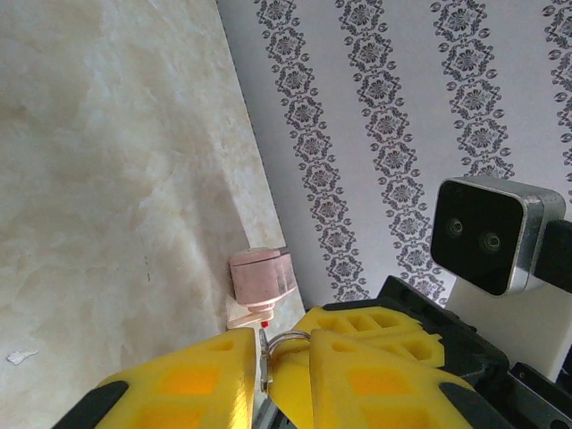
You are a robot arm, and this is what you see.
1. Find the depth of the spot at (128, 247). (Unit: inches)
11.4 in
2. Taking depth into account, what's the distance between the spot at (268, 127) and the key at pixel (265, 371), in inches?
22.6 in
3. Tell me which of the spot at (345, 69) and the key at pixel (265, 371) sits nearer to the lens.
The key at pixel (265, 371)
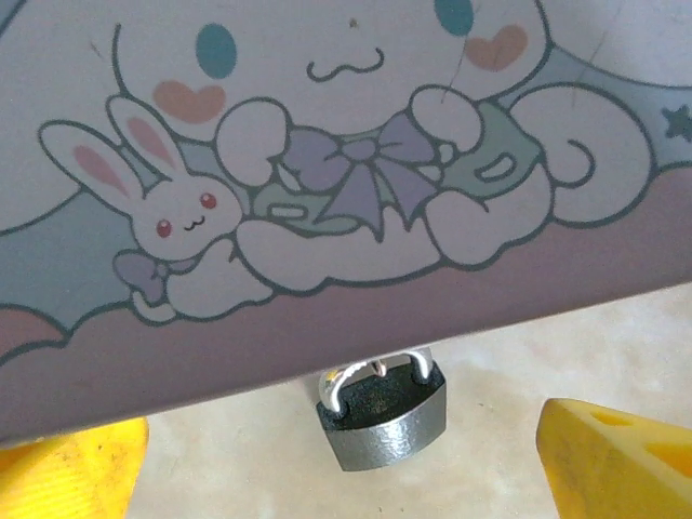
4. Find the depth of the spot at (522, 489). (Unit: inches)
4.9 in
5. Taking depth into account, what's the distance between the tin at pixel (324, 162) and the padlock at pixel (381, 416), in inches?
2.8 in
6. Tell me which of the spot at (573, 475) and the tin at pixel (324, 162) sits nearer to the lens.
The tin at pixel (324, 162)
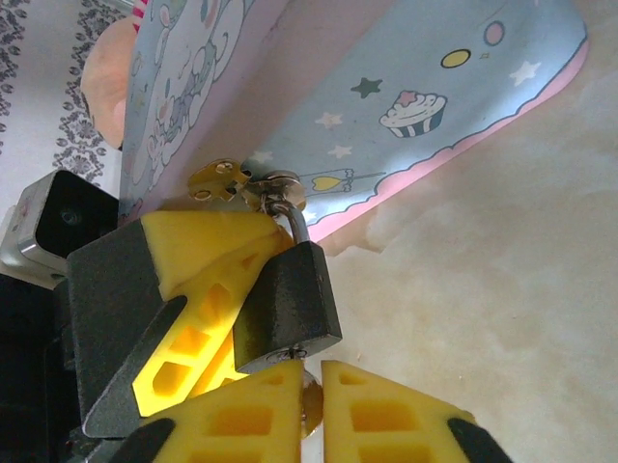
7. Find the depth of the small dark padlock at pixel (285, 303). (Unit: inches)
3.9 in
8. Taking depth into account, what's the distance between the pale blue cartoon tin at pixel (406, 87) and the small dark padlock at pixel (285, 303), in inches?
2.5 in
